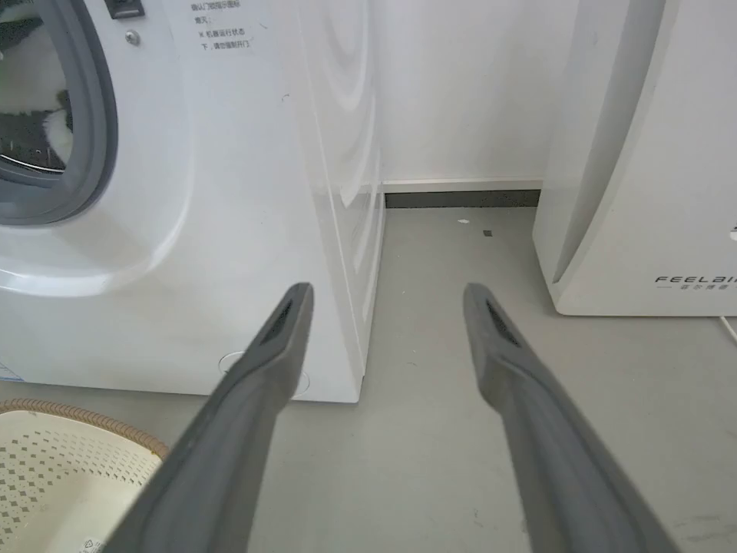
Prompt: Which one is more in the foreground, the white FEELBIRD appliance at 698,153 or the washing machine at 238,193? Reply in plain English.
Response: The washing machine.

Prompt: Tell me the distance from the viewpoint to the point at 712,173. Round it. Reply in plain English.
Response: Close to 39 cm.

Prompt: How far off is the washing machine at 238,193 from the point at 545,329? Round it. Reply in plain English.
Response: Estimated: 52 cm.

